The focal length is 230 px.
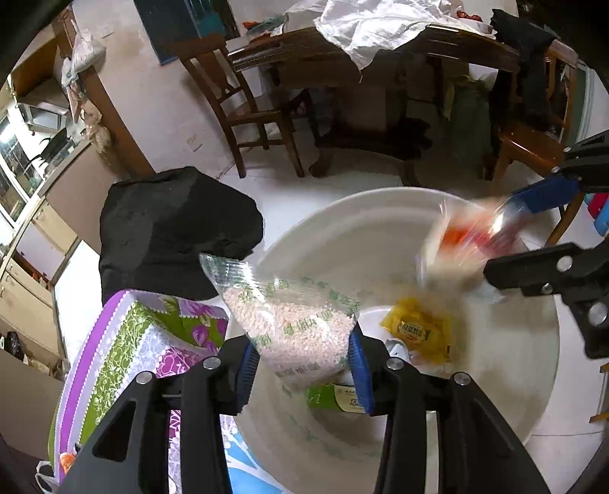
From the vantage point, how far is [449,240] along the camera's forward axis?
0.112m

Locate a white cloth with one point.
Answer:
(380, 27)

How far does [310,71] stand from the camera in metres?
0.533

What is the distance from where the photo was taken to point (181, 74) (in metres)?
0.895

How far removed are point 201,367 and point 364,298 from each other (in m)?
0.276

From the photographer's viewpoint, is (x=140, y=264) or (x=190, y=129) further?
(x=190, y=129)

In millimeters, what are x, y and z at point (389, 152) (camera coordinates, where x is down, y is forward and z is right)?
(-443, 862, 361)

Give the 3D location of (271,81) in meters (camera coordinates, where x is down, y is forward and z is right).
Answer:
(-0.621, 0.644, -0.115)

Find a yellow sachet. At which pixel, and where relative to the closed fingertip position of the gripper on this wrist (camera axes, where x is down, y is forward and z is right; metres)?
[416,333], offset (0.063, 0.137, 0.147)

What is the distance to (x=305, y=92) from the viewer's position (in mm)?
1035

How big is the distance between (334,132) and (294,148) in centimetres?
21.6

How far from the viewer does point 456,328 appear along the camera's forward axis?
0.242 m

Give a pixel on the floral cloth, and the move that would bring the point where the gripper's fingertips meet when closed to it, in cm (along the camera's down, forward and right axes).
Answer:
[126, 342], offset (7.6, 9.6, -23.4)

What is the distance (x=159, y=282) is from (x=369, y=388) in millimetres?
919

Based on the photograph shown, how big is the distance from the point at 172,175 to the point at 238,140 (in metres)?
0.599

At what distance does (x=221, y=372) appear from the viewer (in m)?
0.071

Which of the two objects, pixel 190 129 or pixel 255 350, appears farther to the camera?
pixel 190 129

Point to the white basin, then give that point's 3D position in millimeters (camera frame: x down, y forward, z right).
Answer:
(380,224), at (-31, 206, 71)

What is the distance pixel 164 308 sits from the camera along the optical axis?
325 mm

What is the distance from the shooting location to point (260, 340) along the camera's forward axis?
8.5 cm

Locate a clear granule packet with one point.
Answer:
[293, 323]

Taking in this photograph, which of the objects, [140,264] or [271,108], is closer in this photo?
[140,264]
